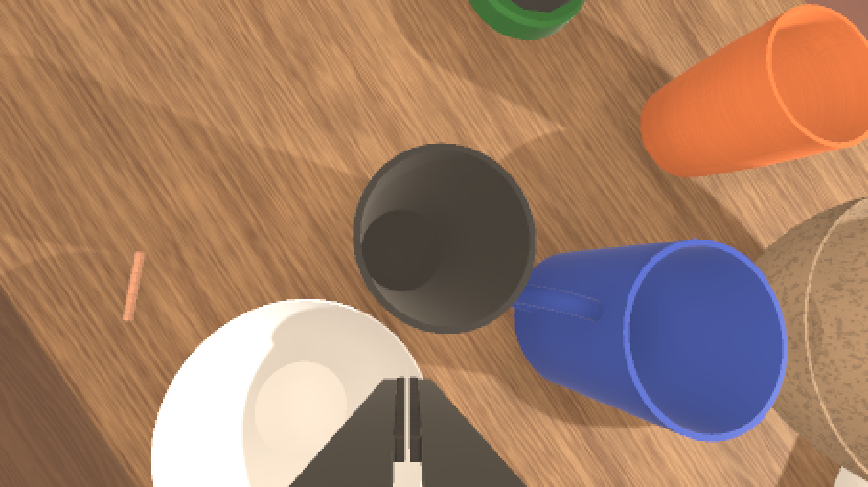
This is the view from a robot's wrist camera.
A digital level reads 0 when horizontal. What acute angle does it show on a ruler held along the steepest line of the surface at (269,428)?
~2°
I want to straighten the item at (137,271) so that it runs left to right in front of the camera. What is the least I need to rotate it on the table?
~85°
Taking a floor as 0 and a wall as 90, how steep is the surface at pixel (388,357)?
~58°
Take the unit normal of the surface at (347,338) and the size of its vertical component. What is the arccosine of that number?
~51°
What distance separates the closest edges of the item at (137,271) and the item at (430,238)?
~0.114 m
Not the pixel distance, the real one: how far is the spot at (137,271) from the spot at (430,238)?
~0.165 m
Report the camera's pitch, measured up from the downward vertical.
~17°
